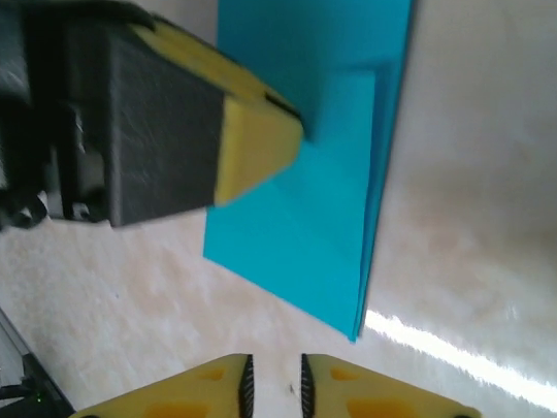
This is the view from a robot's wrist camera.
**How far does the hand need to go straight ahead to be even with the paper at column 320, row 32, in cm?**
9.4

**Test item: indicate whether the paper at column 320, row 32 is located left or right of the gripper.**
right

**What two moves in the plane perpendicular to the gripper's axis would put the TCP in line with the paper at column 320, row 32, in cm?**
right by 1.6, up by 7.0

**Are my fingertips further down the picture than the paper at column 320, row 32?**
yes

